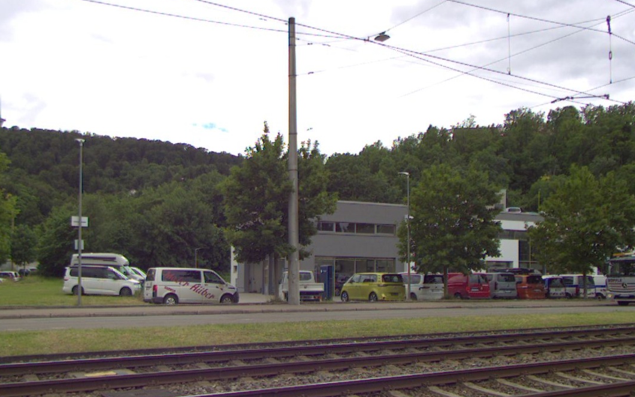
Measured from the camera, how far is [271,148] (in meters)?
27.4

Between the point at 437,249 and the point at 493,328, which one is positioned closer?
the point at 493,328

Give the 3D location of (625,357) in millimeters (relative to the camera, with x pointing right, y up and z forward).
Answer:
(5075, -2568, 10465)

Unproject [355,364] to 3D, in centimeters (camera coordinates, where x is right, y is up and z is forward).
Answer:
(58, -243, 899)

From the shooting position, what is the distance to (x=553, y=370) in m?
9.13

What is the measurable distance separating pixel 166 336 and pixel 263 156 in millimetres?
17773

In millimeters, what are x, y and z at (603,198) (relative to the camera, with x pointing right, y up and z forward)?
(17109, -145, 38861)

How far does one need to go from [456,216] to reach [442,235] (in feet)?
5.98

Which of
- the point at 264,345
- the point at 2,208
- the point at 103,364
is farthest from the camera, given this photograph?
the point at 2,208

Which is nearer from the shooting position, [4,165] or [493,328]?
[493,328]

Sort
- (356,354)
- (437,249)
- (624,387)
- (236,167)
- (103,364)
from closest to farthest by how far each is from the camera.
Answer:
(624,387) < (103,364) < (356,354) < (236,167) < (437,249)

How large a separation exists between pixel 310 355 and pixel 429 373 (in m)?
2.80

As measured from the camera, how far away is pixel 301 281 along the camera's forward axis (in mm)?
31252

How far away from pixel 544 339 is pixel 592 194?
30.2 metres

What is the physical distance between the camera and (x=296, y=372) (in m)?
8.50

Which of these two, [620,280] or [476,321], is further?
[620,280]

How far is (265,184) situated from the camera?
26.9 metres

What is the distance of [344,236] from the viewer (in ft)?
153

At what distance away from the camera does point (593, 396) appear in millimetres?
7260

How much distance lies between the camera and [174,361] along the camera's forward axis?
29.0ft

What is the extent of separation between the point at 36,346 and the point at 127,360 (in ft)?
5.32

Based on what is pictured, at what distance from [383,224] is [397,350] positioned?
42.8 meters

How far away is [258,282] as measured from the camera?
54.7m
